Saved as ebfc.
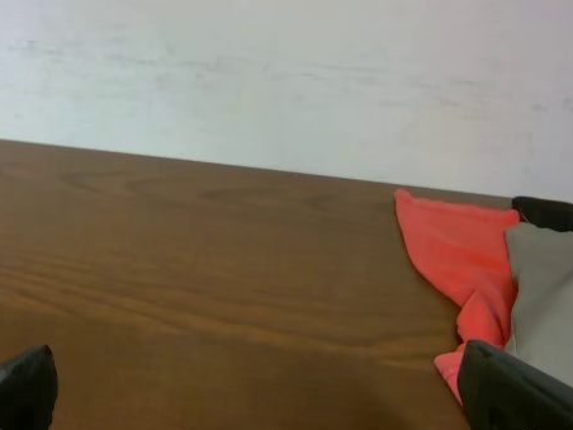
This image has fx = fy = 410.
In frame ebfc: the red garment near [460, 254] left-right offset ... right: 21.7cm
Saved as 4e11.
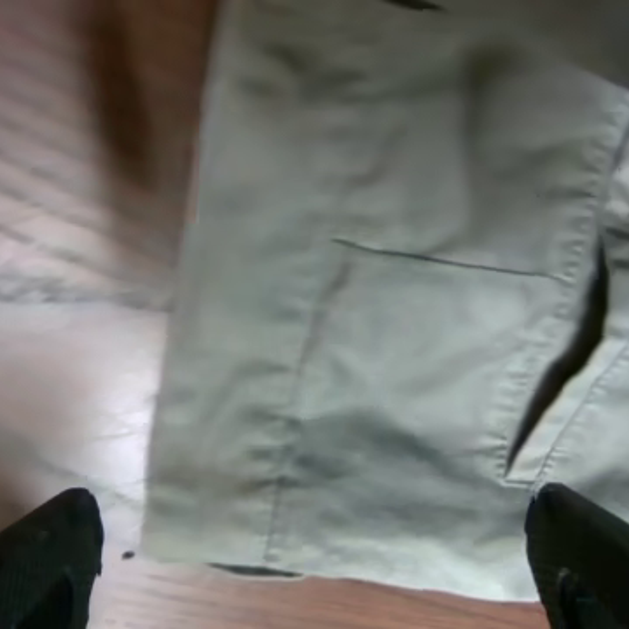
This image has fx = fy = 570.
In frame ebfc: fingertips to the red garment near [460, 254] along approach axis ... 31.2cm
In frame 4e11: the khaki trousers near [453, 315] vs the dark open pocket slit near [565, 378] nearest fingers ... the khaki trousers
